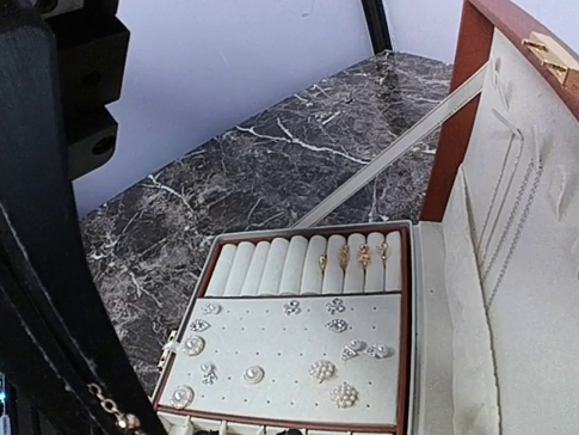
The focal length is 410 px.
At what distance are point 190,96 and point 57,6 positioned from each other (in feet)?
1.973

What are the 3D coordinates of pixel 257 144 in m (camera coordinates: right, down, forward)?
(-0.046, -0.107, 0.588)

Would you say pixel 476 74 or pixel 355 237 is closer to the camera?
pixel 476 74

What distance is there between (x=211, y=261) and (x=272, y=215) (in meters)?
0.138

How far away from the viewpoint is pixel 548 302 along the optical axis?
0.121 metres

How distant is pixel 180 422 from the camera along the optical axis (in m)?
0.228

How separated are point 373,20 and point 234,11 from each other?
0.293 metres

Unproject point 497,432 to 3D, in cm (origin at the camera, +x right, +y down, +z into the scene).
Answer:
(8.5, 8.2, 13.3)

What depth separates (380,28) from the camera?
2.483 ft

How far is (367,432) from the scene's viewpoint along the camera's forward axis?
191mm

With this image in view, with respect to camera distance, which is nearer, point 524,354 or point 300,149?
point 524,354

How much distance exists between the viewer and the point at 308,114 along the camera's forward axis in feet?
2.024

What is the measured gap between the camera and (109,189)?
2.098 ft

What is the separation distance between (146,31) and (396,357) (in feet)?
1.886

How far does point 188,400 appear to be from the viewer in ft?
0.751

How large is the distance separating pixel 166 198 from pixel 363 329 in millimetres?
381

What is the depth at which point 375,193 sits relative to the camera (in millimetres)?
433

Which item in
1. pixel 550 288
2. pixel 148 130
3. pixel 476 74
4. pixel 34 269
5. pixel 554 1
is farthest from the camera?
pixel 148 130

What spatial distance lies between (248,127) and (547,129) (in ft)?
1.771

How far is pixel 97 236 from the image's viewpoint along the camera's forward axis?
0.523 meters

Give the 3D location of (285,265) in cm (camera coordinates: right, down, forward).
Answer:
(-0.3, 3.5, 29.9)

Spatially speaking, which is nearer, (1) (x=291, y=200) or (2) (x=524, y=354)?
(2) (x=524, y=354)

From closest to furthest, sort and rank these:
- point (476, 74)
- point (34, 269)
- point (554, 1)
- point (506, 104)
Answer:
point (34, 269) → point (506, 104) → point (476, 74) → point (554, 1)
